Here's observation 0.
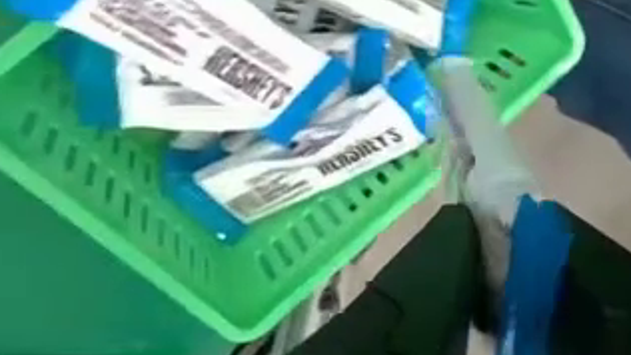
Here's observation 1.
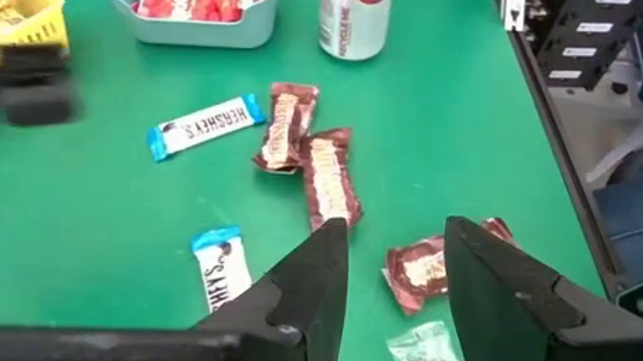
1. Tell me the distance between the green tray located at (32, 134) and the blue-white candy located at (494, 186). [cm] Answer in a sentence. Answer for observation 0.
As the crow flies, the green tray located at (32, 134) to the blue-white candy located at (494, 186) is 13.2 cm.
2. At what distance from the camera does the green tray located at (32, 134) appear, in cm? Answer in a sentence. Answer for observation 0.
The green tray located at (32, 134) lies at roughly 18.3 cm from the camera.
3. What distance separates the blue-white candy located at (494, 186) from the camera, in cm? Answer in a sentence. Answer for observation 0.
In camera coordinates, the blue-white candy located at (494, 186) has a depth of 9.8 cm.
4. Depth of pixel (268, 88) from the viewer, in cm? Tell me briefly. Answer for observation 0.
Pixel (268, 88) lies at roughly 18.6 cm from the camera.
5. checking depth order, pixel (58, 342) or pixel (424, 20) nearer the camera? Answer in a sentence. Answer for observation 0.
Between pixel (58, 342) and pixel (424, 20), the one that comes first in depth is pixel (424, 20).
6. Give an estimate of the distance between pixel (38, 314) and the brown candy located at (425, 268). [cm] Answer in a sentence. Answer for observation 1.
The distance of pixel (38, 314) from the brown candy located at (425, 268) is about 25.1 cm.
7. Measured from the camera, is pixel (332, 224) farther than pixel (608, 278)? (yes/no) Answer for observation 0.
yes
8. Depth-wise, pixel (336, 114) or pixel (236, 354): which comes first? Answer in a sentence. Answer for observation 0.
Of the two, pixel (336, 114) and pixel (236, 354), the one nearest the camera is pixel (336, 114).
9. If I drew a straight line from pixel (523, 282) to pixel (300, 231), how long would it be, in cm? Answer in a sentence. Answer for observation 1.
A straight line from pixel (523, 282) to pixel (300, 231) would be 27.2 cm long.
